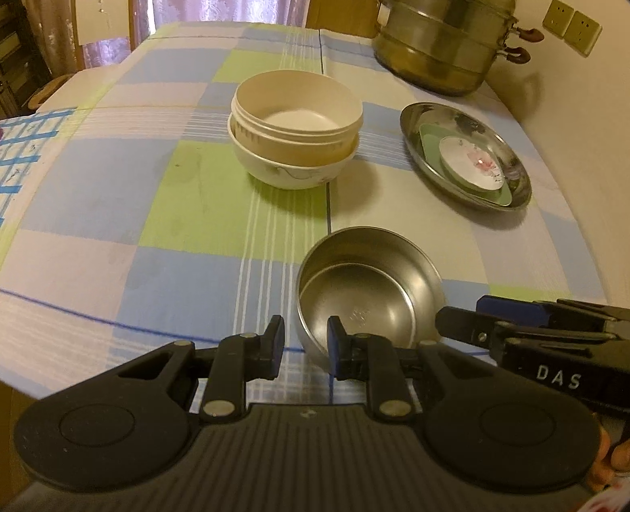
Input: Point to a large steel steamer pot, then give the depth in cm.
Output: (444, 38), 38.9 centimetres
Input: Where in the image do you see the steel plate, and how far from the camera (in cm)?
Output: (513, 195), 34.6 centimetres
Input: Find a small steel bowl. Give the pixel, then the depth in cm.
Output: (372, 292), 24.9 centimetres
